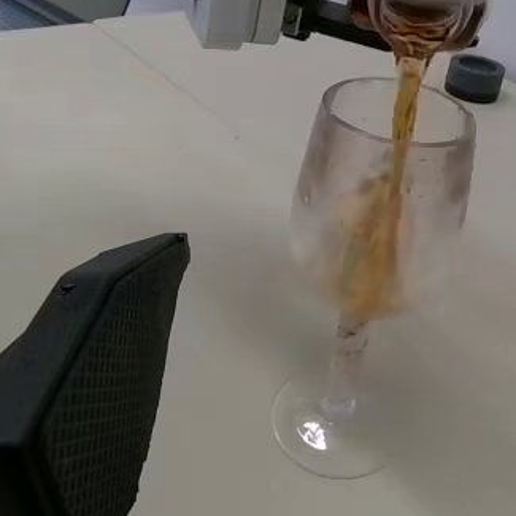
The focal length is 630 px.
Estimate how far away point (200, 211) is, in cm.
43.8
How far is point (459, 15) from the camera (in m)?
0.237
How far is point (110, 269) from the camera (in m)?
0.079
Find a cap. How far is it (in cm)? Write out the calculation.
Location: (475, 78)
Endpoints: (448, 73), (501, 85)
Size in pixels = sqrt((501 - 448)^2 + (85 - 73)^2) = 54 px
True size ≈ 5.8 cm
Distance from the camera = focal length * true size / size in pixels = 630 * 5.8 / 54 = 67.7 cm
